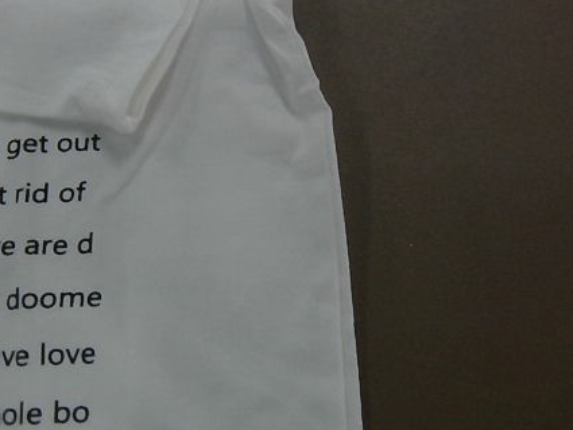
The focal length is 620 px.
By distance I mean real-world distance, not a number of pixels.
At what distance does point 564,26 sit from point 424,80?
0.222 ft

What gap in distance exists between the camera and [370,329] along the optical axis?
9.80 inches

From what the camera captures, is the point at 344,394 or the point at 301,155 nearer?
the point at 344,394

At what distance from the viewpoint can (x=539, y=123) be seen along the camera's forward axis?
0.27 m

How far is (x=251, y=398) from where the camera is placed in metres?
0.24

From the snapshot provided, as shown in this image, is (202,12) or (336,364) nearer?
(336,364)

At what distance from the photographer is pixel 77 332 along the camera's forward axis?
251mm

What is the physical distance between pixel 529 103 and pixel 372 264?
99 millimetres

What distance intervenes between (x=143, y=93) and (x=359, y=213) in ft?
0.35

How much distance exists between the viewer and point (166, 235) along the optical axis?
26.0cm

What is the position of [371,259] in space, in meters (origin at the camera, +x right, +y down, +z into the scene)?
(0.035, 0.018, 0.256)

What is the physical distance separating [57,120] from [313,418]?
167mm

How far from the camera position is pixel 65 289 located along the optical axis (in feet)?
0.84

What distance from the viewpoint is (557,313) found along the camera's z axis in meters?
0.25

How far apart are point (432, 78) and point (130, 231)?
0.15 metres

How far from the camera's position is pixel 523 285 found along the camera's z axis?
9.91 inches

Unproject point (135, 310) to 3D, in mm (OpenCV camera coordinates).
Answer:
(-62, 39, 252)

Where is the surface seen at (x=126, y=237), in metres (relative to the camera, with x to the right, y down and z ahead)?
(-0.067, 0.010, 0.260)

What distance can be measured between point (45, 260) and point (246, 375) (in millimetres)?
97

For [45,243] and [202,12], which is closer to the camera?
[45,243]

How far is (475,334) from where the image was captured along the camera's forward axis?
0.811 feet
